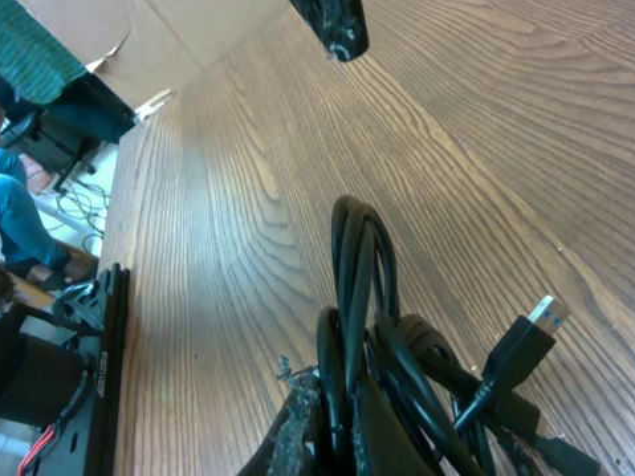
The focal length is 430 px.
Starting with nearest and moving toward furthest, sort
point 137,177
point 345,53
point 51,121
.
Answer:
1. point 345,53
2. point 137,177
3. point 51,121

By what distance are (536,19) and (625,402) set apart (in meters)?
0.338

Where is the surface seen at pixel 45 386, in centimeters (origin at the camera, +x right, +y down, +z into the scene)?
(-21.1, 11.6, 35.0)

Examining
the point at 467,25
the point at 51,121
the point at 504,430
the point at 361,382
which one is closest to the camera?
the point at 361,382

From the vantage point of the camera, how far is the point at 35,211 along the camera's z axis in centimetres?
152.4

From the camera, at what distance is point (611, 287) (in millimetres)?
220

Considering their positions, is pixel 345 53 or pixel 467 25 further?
pixel 467 25

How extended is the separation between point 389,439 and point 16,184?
1713 millimetres

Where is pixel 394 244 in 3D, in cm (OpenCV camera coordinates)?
(5.8, 0.5, 32.1)

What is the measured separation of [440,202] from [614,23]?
8.01 inches

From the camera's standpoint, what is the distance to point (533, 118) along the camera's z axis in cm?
31.3

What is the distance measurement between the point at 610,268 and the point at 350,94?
12.91 inches

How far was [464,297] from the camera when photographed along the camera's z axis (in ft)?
0.870

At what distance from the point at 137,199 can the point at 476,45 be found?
18.83 inches

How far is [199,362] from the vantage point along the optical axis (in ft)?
1.198

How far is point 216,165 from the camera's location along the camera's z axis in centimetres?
54.8

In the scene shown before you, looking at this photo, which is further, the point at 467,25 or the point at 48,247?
the point at 48,247

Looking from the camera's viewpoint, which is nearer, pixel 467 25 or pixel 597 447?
pixel 597 447

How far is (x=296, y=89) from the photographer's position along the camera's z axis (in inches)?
21.58

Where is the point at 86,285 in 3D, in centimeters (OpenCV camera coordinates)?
(-25.1, 5.2, 48.9)

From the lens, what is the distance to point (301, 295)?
0.343 metres

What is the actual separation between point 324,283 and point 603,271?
0.190 meters

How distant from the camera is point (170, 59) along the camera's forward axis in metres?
0.761
